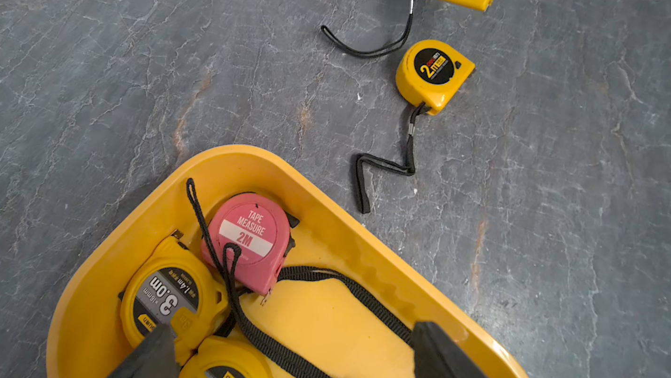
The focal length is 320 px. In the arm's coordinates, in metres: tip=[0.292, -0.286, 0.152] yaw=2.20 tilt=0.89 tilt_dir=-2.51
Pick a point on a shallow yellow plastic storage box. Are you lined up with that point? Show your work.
Shallow yellow plastic storage box: pixel (312, 313)
Where the gripper would land, going straight down: (291, 329)
Offset right in the picture ≈ 0.014 m
Offset up in the picture ≈ 0.009 m
Picture right, in the arm's axes = (cos(yaw), sin(yaw)) = (cos(2.20), sin(2.20)) = (-0.589, 0.808)
Picture up, in the arm's axes = (-sin(yaw), cos(yaw)) = (-0.808, -0.589)
Move = offset right × picture right + offset up × picture up = 0.014 × (-0.589, 0.808) + 0.009 × (-0.808, -0.589) = (-0.016, 0.006) m
New position = tip + move = (0.292, -0.286) + (-0.016, 0.006) = (0.276, -0.280) m
Distance to move = √((-0.016)² + 0.006²) = 0.017 m
Lined up (within 0.02 m)? 0.017 < 0.02, so yes
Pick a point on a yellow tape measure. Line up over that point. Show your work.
Yellow tape measure: pixel (173, 292)
Where the gripper would land, going straight down: (291, 329)
Offset right in the picture ≈ -0.074 m
Offset up in the picture ≈ 0.021 m
Picture right, in the arm's axes = (cos(yaw), sin(yaw)) = (cos(2.20), sin(2.20)) = (-0.589, 0.808)
Picture up, in the arm's axes = (-sin(yaw), cos(yaw)) = (-0.808, -0.589)
Move = offset right × picture right + offset up × picture up = -0.074 × (-0.589, 0.808) + 0.021 × (-0.808, -0.589) = (0.027, -0.072) m
New position = tip + move = (0.292, -0.286) + (0.027, -0.072) = (0.319, -0.358) m
Distance to move = √(0.027² + (-0.072)²) = 0.077 m
Already lined up (within 0.02 m)? 0.077 ≥ 0.02, so no
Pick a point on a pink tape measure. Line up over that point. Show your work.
Pink tape measure: pixel (252, 223)
Where the gripper would land, going straight down: (291, 329)
Offset right in the picture ≈ -0.027 m
Offset up in the picture ≈ 0.063 m
Picture right, in the arm's axes = (cos(yaw), sin(yaw)) = (cos(2.20), sin(2.20)) = (-0.589, 0.808)
Picture up, in the arm's axes = (-sin(yaw), cos(yaw)) = (-0.808, -0.589)
Move = offset right × picture right + offset up × picture up = -0.027 × (-0.589, 0.808) + 0.063 × (-0.808, -0.589) = (-0.035, -0.059) m
New position = tip + move = (0.292, -0.286) + (-0.035, -0.059) = (0.257, -0.345) m
Distance to move = √((-0.035)² + (-0.059)²) = 0.069 m
Already lined up (within 0.02 m)? 0.069 ≥ 0.02, so no
